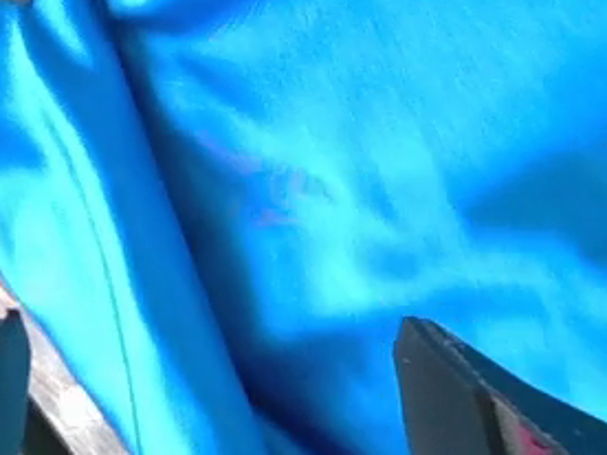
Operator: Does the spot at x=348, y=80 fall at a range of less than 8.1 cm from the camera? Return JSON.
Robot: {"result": false}
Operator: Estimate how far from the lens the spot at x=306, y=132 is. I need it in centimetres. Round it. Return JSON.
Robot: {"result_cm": 19}
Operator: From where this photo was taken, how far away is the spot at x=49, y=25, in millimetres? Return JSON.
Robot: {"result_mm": 191}
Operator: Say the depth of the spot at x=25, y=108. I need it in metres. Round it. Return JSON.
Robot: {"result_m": 0.20}
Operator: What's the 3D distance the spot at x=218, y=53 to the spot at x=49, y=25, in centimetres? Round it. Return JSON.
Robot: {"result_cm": 4}
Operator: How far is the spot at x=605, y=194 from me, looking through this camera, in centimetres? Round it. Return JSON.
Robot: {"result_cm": 17}
